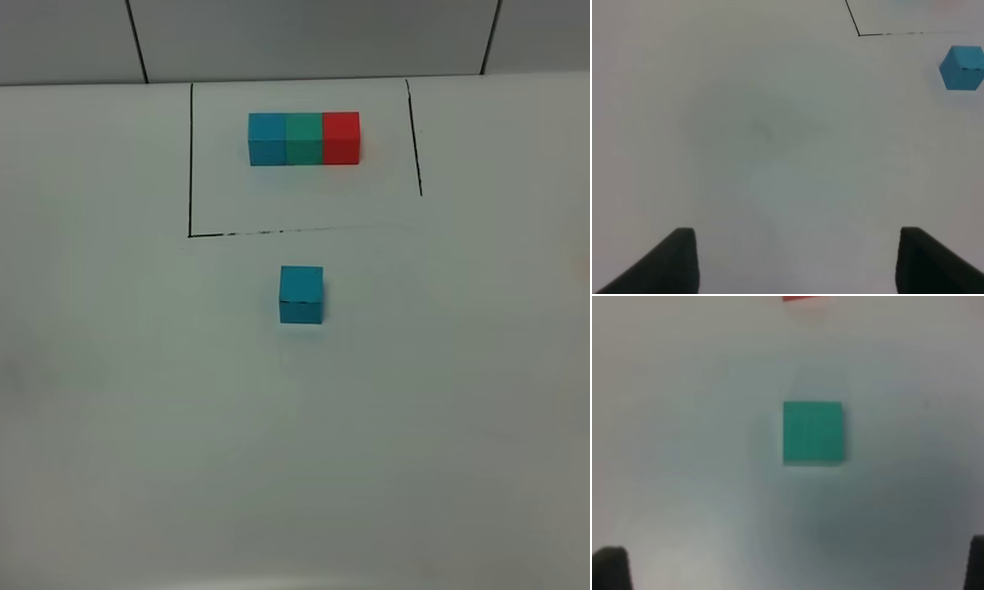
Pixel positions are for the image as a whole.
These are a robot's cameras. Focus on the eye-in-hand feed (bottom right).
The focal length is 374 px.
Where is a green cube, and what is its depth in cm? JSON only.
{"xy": [812, 432], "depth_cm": 30.0}
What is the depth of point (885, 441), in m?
0.302
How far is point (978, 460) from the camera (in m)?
0.299
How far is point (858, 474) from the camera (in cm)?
29.7
